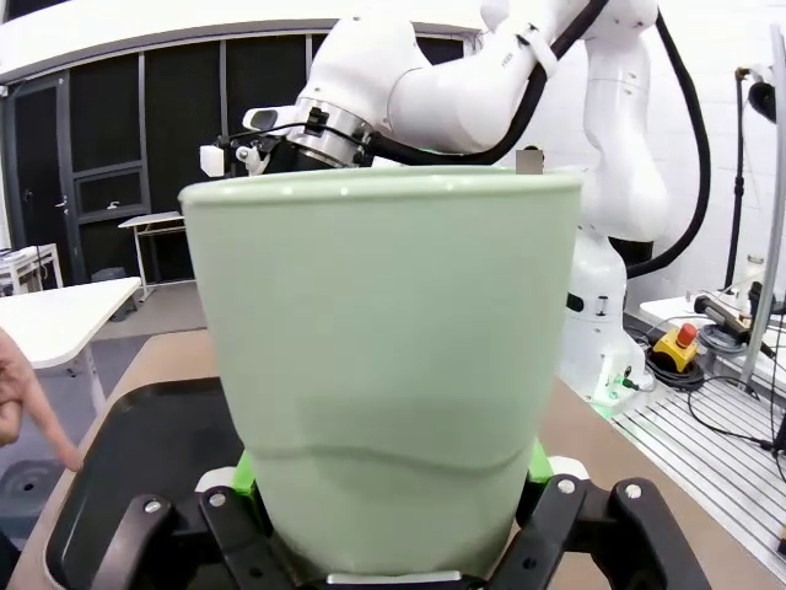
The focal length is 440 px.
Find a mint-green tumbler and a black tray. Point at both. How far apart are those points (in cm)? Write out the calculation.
Mint-green tumbler: pixel (386, 304), depth: about 6.3 cm
Black tray: pixel (170, 433), depth: about 43.7 cm
Difference in the image plane: about 28.5 cm
Depth difference = 43.7 - 6.3 = 37.4 cm
Total distance = sqrt(difference in the image plane^2 + depth difference^2) = sqrt(28.5^2 + 37.4^2) = 47.0 cm
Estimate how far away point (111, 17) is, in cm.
327.6
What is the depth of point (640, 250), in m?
2.547
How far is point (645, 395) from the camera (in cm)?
72.7
